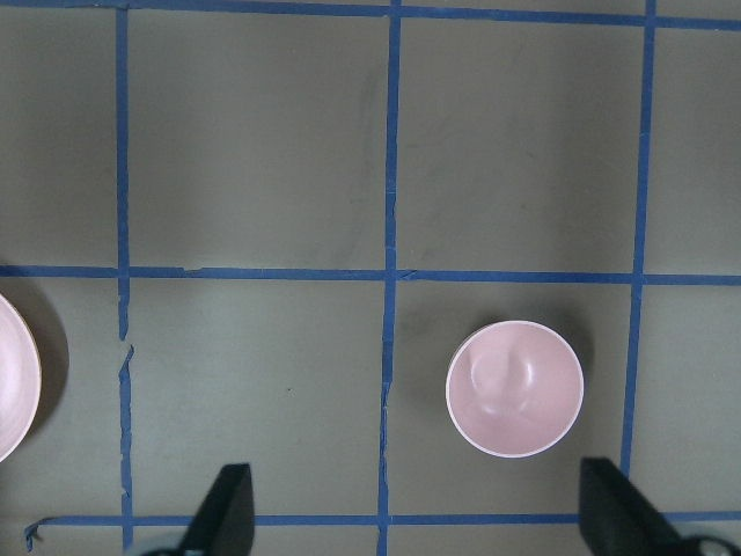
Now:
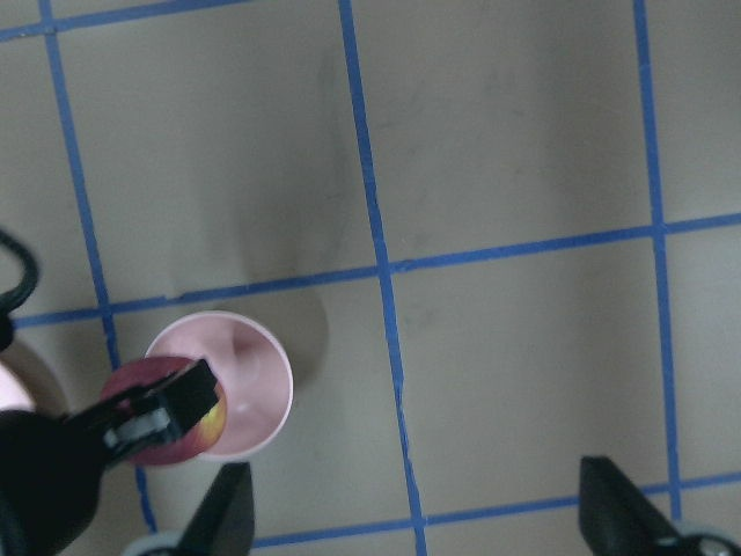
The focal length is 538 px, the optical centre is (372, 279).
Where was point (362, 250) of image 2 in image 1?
[374, 255]
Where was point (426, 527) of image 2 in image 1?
[390, 526]
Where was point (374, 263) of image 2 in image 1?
[383, 268]
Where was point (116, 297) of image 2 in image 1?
[136, 261]
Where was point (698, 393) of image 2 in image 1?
[654, 432]
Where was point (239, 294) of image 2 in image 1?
[252, 277]
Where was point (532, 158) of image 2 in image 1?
[537, 197]
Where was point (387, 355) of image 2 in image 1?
[380, 355]
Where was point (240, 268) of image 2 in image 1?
[258, 253]
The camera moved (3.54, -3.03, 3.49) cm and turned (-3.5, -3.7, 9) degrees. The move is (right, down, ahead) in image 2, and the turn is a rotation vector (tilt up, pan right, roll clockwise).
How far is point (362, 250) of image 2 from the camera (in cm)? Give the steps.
Match in image 1: (374, 255)
Lens distortion: small
Without the rotation = (374, 255) rotated by (3.5, 3.7, -9) degrees = (402, 219)
Shift in x = 402 - 362 = 40 px
Pixels from centre = 402 - 372 = 30 px
Depth = (focal length * move right - pixels from centre * move ahead) / shift = (538 * 3.54 - 30 * 3.49) / 40 = (1904.52 - 104.7) / 40 = 1799.82 / 40 = 45.0 cm
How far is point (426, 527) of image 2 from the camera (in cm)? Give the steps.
Match in image 1: (390, 526)
Lens distortion: small
Without the rotation = (390, 526) rotated by (3.5, 3.7, -9) degrees = (459, 480)
Shift in y = 480 - 527 = -47 px
Pixels from centre = 480 - 279 = 201 px
Depth = (focal length * move down - pixels from centre * move ahead) / shift = (538 * (-3.03) - 201 * 3.49) / (-47) = (-1630.14 - 701.49) / (-47) = -2331.63 / (-47) = 49.6 cm
